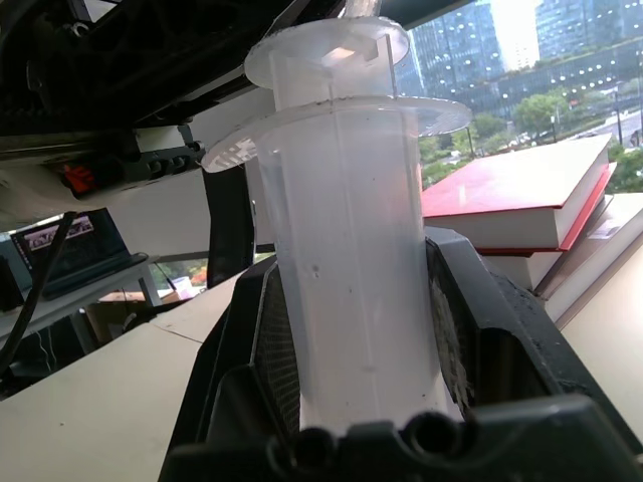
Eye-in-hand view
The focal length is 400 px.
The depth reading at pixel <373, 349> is 0.08 m.
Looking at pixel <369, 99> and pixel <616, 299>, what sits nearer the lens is pixel <369, 99>.
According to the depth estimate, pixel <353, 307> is 0.08 m from the camera.
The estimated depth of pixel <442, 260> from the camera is 0.08 m.
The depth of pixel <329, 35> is 0.07 m.
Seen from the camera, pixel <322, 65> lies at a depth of 0.08 m.
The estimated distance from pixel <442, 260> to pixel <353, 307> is 0.02 m.
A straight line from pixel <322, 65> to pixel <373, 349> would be 0.06 m long.
